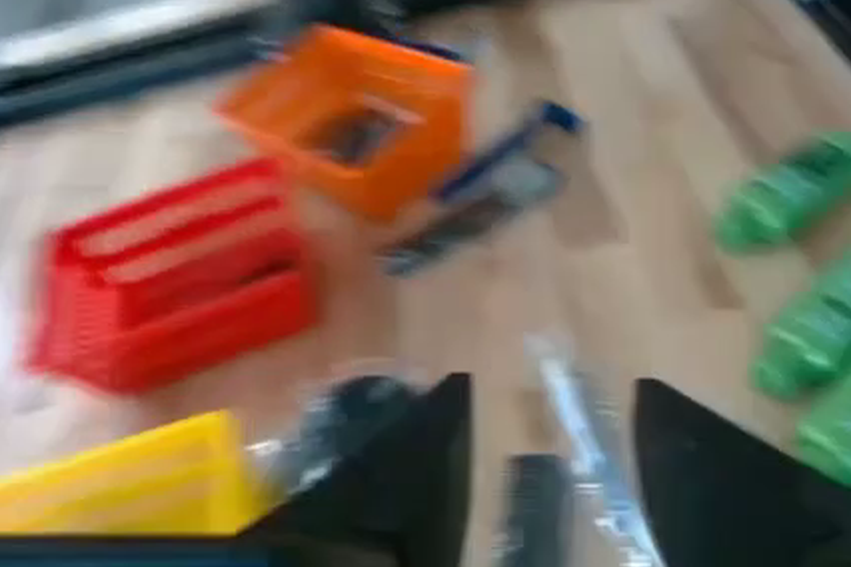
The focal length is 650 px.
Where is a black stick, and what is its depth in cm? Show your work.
Pixel: (532, 548)
Endpoints: (500, 553), (563, 561)
Apparent size = sqrt((563 - 500)^2 + (561 - 553)^2) = 64 px
True size ≈ 3.0 cm
Distance = focal length * true size / apparent size = 650 * 3.0 / 64 = 30.5 cm
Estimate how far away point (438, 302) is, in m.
0.405
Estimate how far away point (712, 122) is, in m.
0.465
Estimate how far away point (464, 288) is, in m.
0.408
